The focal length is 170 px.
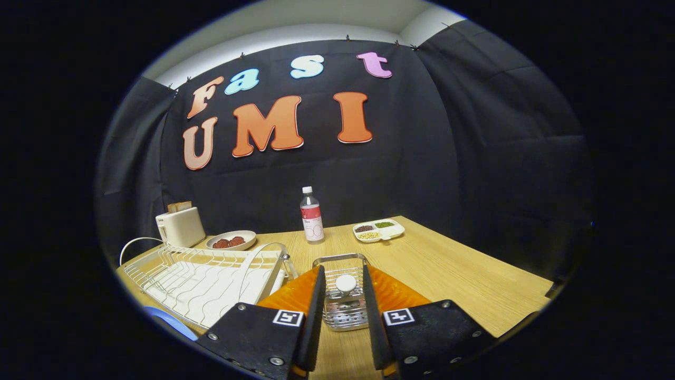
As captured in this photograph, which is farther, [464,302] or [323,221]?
[323,221]

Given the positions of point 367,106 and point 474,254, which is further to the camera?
point 367,106

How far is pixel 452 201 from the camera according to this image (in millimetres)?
709

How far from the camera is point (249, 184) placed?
695 millimetres

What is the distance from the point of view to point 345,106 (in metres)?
0.690

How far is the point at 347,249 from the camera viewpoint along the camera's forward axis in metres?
0.430

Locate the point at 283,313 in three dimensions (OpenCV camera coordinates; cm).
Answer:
(-3.0, 6.7, 6.4)

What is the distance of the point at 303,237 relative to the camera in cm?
57.0

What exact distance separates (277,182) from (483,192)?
0.920m

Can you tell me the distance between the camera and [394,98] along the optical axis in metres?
0.703

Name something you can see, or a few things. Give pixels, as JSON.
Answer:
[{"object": "dish rack", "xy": [206, 279]}, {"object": "basket", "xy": [344, 303]}]

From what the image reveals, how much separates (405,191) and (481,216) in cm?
40.1

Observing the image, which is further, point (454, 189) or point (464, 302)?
point (454, 189)

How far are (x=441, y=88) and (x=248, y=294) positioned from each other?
46.43 inches

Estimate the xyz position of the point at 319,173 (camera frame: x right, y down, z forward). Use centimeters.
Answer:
(-9.9, -11.2, 71.6)

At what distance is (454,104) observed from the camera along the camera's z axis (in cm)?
60.1

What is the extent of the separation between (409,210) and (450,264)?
523 mm

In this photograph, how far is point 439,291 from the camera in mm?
188
